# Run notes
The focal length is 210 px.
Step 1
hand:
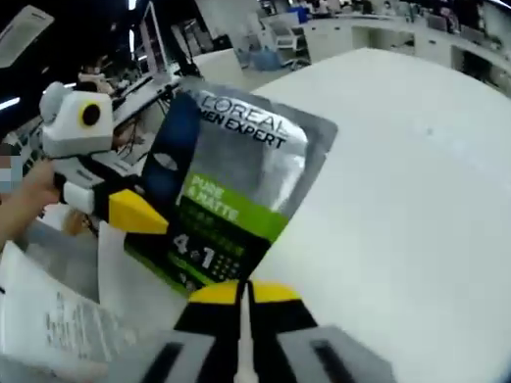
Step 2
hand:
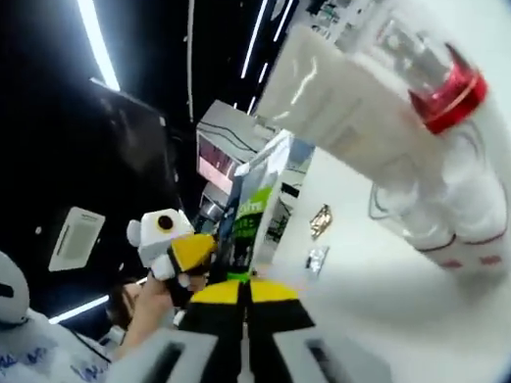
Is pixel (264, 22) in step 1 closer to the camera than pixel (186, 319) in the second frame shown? no
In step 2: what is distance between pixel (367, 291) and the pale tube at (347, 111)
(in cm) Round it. 20 centimetres
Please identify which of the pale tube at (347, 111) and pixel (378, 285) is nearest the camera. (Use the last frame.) the pale tube at (347, 111)
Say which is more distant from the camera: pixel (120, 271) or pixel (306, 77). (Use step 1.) pixel (306, 77)
